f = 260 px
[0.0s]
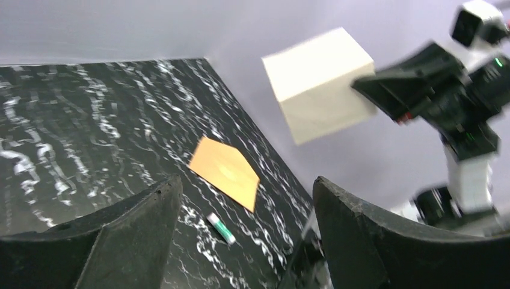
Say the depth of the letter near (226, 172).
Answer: Approx. 73.7cm.
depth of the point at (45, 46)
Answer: Approx. 51.9cm.
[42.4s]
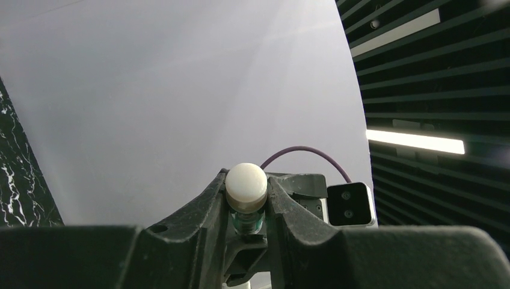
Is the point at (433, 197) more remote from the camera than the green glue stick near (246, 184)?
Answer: Yes.
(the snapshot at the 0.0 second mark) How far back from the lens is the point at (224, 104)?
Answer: Approx. 92.6cm.
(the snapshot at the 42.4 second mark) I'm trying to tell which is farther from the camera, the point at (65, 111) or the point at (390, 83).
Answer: The point at (390, 83).
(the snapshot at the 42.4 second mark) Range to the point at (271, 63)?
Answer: Approx. 76.7cm.
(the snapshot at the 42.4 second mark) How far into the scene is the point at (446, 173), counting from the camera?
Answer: Approx. 210.4cm.
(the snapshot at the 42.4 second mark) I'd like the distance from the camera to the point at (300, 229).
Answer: Approx. 7.2cm.
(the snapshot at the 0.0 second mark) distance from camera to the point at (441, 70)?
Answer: Approx. 32.0cm.
